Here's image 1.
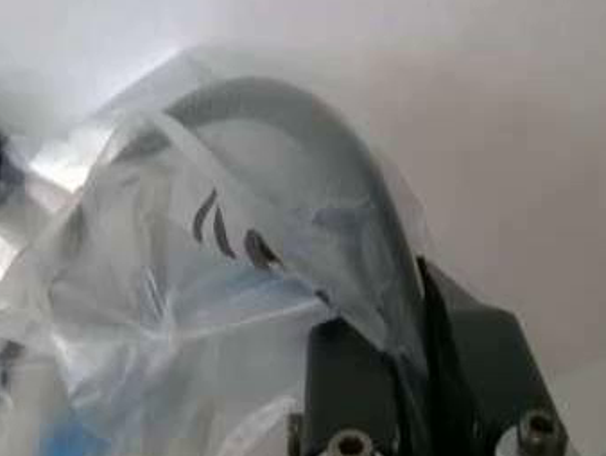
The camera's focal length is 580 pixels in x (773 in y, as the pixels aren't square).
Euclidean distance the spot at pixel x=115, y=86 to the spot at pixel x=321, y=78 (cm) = 14
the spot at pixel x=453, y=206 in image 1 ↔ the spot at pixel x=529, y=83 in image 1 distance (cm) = 8
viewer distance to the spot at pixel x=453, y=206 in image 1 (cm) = 43
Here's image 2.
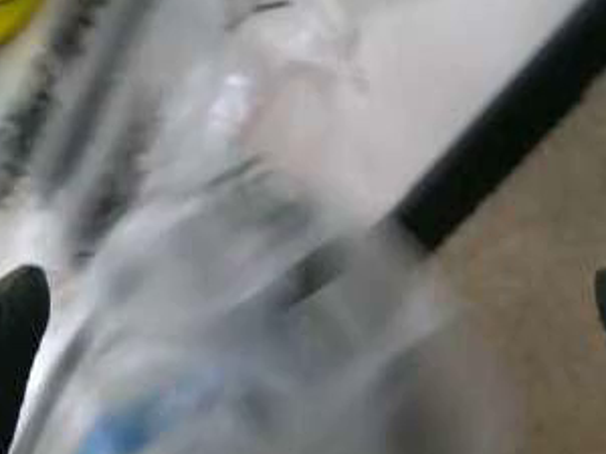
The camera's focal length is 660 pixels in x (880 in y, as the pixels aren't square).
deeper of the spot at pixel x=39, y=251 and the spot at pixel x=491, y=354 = spot at pixel x=491, y=354
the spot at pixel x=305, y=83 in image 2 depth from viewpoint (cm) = 44
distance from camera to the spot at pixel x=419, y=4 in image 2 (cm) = 45
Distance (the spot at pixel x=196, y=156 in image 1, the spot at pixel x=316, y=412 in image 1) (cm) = 7
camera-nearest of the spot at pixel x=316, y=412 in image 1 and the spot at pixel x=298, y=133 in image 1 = spot at pixel x=316, y=412 in image 1
